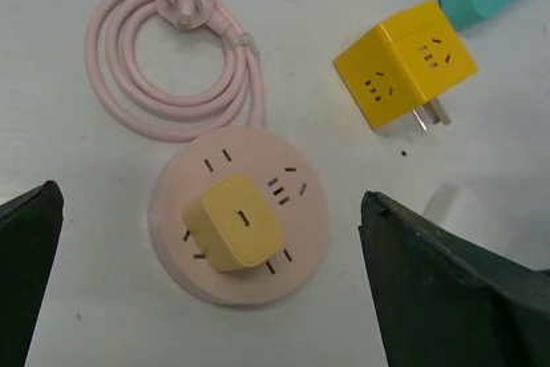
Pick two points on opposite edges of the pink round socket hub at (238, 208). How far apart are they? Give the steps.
Physical span ≈ 9.8 cm
Edges: (238, 126), (238, 303)
Span in pixels = 303 − 126 = 177 px
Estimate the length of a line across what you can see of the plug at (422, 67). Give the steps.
Physical span ≈ 7.9 cm
Edges: (359, 107), (463, 43)
Span in pixels = √((463 − 359)² + (107 − 43)²) = 122 px
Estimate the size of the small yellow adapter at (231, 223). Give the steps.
Physical span ≈ 4.2 cm
Edges: (209, 187), (258, 265)
Span in pixels = √((258 − 209)² + (265 − 187)²) = 92 px
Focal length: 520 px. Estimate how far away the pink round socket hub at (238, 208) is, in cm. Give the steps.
Distance = focal length × physical span ÷ span in pixels = 520 × 9.8 ÷ 177 = 28.8 cm
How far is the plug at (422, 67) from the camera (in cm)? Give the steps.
Distance = focal length × physical span ÷ span in pixels = 520 × 7.9 ÷ 122 = 33.7 cm
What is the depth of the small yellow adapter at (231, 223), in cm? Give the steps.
Distance = focal length × physical span ÷ span in pixels = 520 × 4.2 ÷ 92 = 23.7 cm
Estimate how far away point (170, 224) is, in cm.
27.4
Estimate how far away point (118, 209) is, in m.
0.29
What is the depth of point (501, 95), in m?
0.42
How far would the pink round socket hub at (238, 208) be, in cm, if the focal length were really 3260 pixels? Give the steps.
Distance = focal length × physical span ÷ span in pixels = 3260 × 9.8 ÷ 177 = 180.5 cm
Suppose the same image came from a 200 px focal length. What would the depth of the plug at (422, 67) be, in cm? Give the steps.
Distance = focal length × physical span ÷ span in pixels = 200 × 7.9 ÷ 122 = 13.0 cm
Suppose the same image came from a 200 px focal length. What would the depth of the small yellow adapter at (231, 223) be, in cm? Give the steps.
Distance = focal length × physical span ÷ span in pixels = 200 × 4.2 ÷ 92 = 9.1 cm
